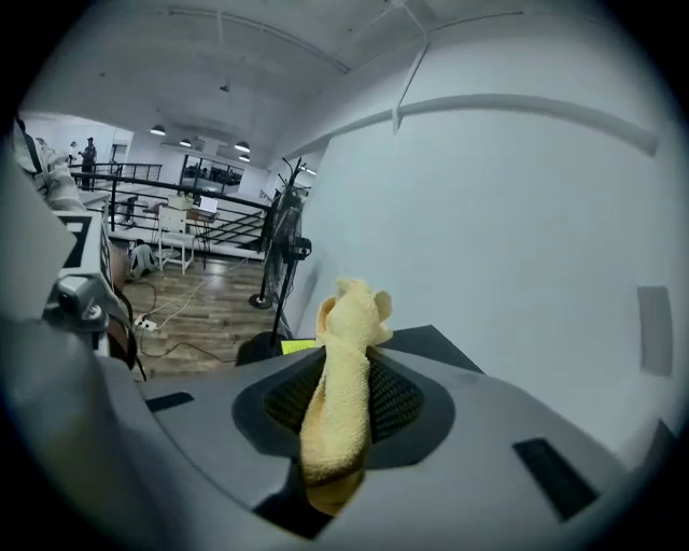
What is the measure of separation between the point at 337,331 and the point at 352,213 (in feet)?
3.43

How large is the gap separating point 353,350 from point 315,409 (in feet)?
0.15

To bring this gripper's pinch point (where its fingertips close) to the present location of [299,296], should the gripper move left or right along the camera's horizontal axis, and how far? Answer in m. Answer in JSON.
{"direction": "left", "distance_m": 0.431}

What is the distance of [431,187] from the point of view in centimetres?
63.1

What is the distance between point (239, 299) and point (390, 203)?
6.863 ft

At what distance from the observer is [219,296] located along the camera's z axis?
1.76 meters

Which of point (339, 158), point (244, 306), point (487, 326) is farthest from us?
point (244, 306)

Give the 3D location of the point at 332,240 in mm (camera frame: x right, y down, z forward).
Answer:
(-104, -222, 1203)

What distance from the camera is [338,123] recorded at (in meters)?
1.35

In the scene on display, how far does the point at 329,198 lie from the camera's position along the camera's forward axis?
52.73 inches

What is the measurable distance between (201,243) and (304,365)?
360.6cm

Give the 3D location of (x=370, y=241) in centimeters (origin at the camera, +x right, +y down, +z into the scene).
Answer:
(13.8, -15.8, 88.5)

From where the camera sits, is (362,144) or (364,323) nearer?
(364,323)

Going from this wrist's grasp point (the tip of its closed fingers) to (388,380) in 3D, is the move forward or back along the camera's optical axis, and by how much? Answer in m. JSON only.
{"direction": "back", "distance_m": 0.030}

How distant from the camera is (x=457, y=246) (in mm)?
531

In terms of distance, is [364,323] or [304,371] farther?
[364,323]

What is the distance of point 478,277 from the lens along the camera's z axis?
18.13 inches

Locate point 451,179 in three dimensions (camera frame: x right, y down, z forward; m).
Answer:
(0.441, -0.380, 0.557)

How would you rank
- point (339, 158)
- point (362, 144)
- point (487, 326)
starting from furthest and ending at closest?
point (339, 158), point (362, 144), point (487, 326)

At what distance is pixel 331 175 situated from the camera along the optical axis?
1.40 meters

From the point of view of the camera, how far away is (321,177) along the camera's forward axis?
157.1 centimetres

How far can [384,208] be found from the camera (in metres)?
0.83

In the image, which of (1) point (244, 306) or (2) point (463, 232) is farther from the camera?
(1) point (244, 306)

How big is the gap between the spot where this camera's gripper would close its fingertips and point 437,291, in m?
0.58

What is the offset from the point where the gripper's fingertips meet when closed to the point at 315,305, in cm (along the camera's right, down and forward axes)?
(-22.7, 22.2, 113.4)

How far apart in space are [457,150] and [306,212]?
4.984 ft

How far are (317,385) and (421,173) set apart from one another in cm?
88.0
